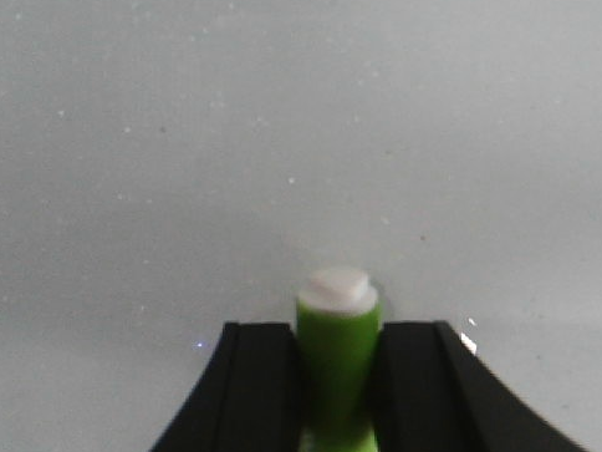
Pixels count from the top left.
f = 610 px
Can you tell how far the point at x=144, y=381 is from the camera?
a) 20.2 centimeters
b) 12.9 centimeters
b
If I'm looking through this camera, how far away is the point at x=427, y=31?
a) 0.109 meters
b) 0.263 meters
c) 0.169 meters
a
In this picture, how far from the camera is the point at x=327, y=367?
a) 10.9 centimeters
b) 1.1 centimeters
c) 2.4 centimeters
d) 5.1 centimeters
a
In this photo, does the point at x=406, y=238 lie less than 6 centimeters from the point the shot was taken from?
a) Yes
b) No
b
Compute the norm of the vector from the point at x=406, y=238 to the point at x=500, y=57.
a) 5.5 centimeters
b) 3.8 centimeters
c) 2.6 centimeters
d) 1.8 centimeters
b
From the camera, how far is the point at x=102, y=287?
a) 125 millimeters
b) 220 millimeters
a
